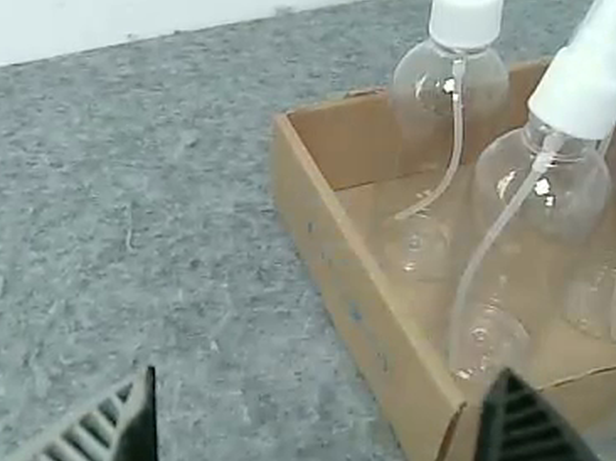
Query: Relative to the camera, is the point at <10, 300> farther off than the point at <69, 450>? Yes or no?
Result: Yes.
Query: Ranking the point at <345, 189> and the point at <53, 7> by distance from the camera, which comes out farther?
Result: The point at <53, 7>.
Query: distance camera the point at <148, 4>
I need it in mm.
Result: 435 mm.
